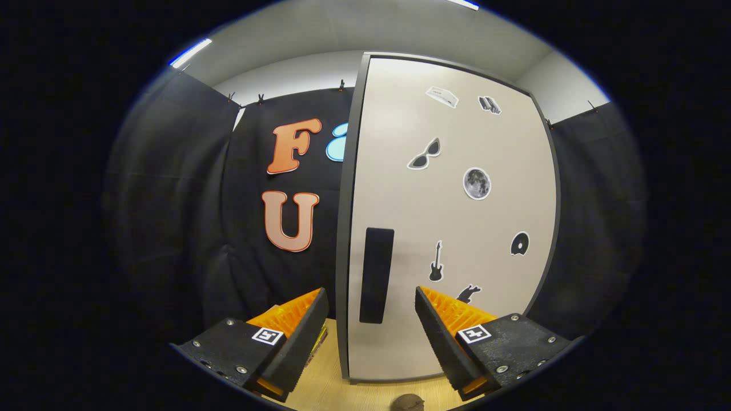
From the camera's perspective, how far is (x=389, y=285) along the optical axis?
221 millimetres

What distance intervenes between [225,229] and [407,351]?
1.072 metres

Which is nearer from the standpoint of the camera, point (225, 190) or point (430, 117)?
point (430, 117)

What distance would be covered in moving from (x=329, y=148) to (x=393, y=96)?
0.684 meters

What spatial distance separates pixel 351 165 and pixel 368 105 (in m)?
0.106

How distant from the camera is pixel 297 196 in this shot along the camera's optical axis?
82.8 centimetres

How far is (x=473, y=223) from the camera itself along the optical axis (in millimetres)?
217

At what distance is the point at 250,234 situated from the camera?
2.738ft

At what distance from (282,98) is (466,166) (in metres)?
1.275

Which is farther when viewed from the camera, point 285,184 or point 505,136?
point 285,184

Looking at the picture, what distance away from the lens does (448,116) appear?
0.705 feet

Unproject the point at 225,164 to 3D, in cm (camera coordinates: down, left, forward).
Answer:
(-34.7, 89.6, 86.5)

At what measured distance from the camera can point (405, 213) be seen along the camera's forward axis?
0.719 ft

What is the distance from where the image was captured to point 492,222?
216mm

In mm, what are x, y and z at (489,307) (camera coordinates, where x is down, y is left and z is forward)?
(175, -192, 220)

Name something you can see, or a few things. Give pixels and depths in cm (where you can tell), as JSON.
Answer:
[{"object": "wooden worktop", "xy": [325, 393]}, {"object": "long dark handle", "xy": [376, 275], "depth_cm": 21.5}, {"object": "shoe cabinet door", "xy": [457, 228], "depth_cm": 21.8}]

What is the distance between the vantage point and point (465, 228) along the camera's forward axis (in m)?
0.218
